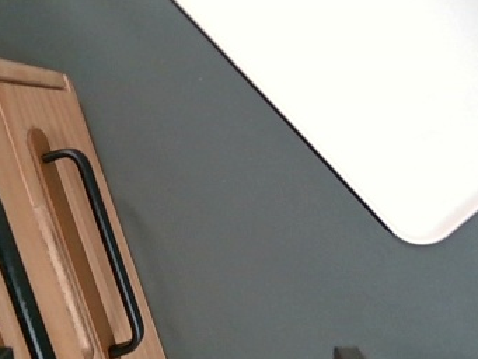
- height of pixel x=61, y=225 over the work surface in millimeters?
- About 141 millimetres.
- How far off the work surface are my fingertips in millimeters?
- About 383 millimetres.
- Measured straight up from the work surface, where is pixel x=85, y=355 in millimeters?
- About 165 millimetres.
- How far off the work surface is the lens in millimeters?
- About 528 millimetres.
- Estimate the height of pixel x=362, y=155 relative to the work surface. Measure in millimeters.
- About 0 millimetres.
